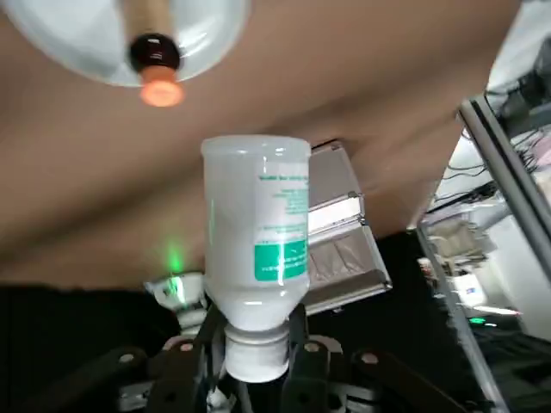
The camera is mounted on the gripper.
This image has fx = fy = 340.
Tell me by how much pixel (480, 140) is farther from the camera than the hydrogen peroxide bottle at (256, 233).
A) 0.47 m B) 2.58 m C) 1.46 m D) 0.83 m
A
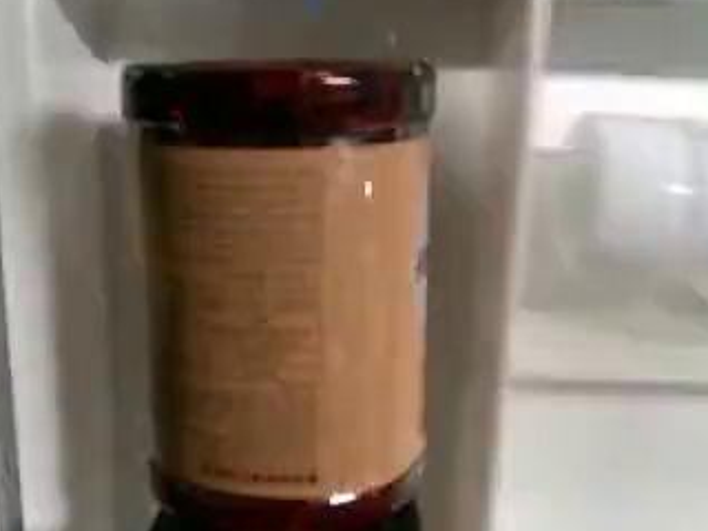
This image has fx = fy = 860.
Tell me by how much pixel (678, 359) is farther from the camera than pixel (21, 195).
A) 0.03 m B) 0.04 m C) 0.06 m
A
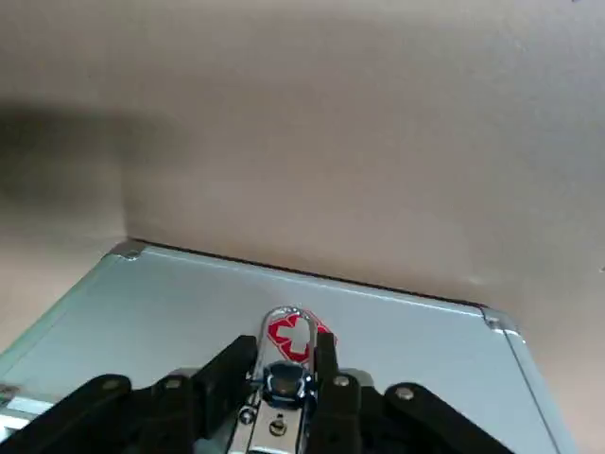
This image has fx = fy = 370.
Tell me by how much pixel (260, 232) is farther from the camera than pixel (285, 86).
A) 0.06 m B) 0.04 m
B
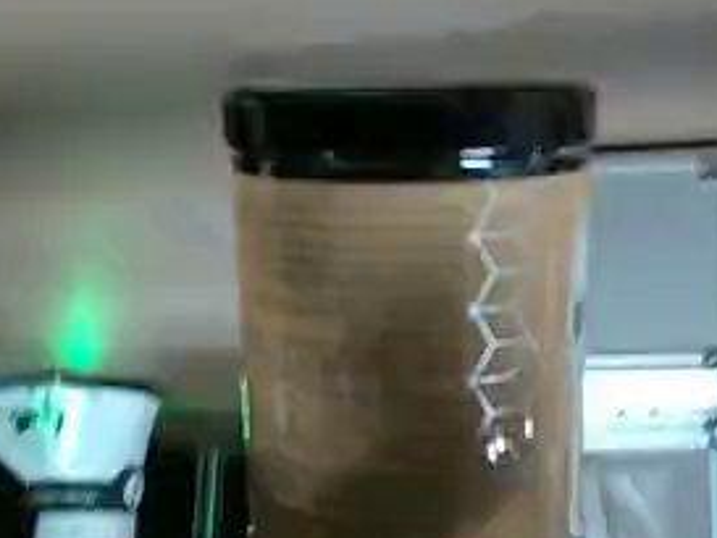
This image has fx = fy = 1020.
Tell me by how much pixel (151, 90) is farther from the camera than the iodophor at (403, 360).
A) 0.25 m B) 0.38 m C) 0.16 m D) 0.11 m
B
